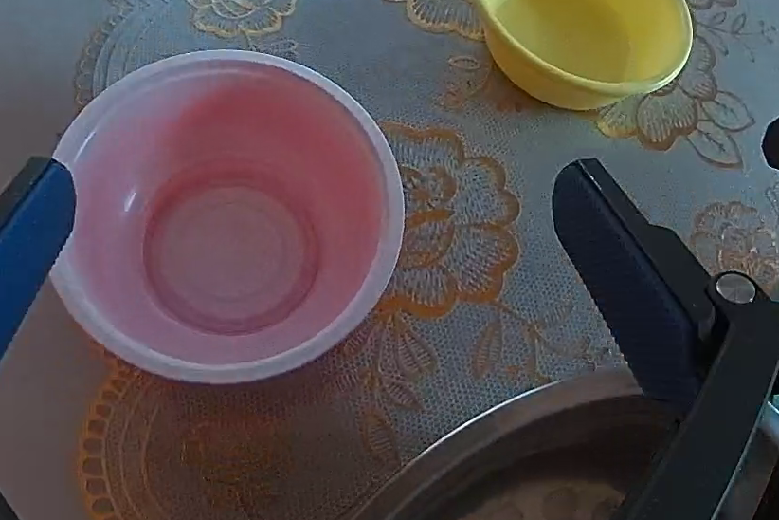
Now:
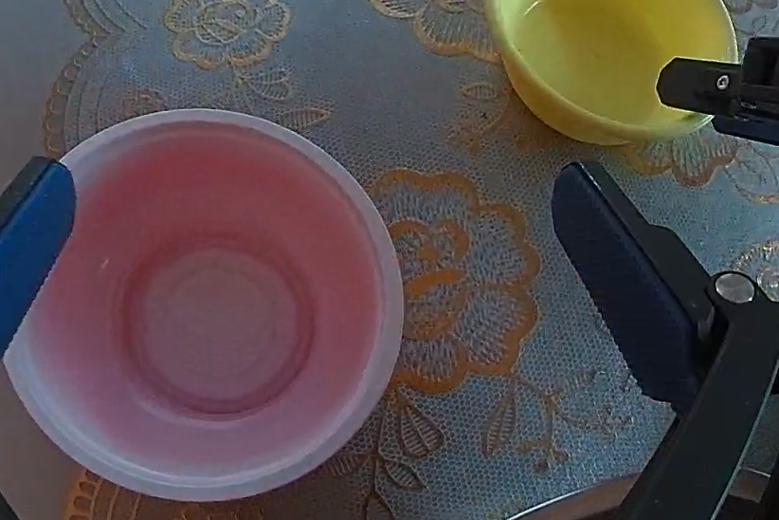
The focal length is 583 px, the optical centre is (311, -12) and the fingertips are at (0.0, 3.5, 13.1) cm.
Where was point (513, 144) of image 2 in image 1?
[494, 107]
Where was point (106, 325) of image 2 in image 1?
[131, 254]
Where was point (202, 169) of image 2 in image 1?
[226, 107]
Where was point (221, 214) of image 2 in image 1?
[238, 154]
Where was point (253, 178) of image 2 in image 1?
[271, 115]
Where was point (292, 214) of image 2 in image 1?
[304, 147]
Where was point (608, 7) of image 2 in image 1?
out of view
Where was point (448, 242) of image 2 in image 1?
[438, 186]
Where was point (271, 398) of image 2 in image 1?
[279, 317]
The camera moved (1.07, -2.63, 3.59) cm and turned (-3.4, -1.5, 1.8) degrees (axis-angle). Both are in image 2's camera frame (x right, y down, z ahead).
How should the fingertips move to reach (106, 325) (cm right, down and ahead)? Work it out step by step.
In image 1: (131, 254)
Lens distortion: too large to triangulate
Depth ≈ 16.6 cm
Right of the camera ≈ -7.0 cm
Down from the camera ≈ 11.5 cm
Offset = (right, down, depth) − fingertips = (-7.0, 11.5, 16.6) − (0.0, 3.5, 13.1) = (-7.0, 8.0, 3.5) cm
Between the fingers? no
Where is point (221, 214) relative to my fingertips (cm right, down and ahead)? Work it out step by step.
In image 1: (238, 154)
Lens distortion: too large to triangulate
Depth ≈ 19.0 cm
Right of the camera ≈ -3.1 cm
Down from the camera ≈ 7.9 cm
Offset = (right, down, depth) − fingertips = (-3.1, 7.9, 19.0) − (0.0, 3.5, 13.1) = (-3.1, 4.4, 5.9) cm
Between the fingers? no
